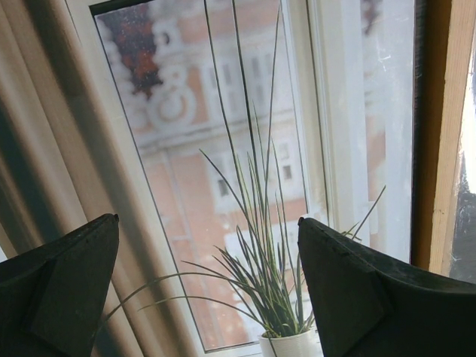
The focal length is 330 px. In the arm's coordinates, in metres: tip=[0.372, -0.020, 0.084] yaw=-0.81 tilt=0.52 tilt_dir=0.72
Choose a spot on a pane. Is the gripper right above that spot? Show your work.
Pane: pixel (160, 65)
Going straight down, the gripper lands at: (206, 176)
Gap right in the image ≈ -0.025 m
Gap up in the image ≈ 0.067 m
Image right, in the arm's axes = (cos(yaw), sin(yaw)) = (cos(-0.81), sin(-0.81)) = (0.689, -0.724)
Image up, in the arm's axes = (-sin(yaw), cos(yaw)) = (0.724, 0.689)
Move = gap right * image right + gap up * image up = -0.025 * (0.689, -0.724) + 0.067 * (0.724, 0.689) = (0.031, 0.064) m
Goal = tip + move = (0.372, -0.020) + (0.031, 0.064) = (0.403, 0.044) m
Length of the move = sqrt(0.031^2 + 0.064^2) = 0.071 m
Lined up (within 0.02 m)? 0.071 >= 0.02, so no
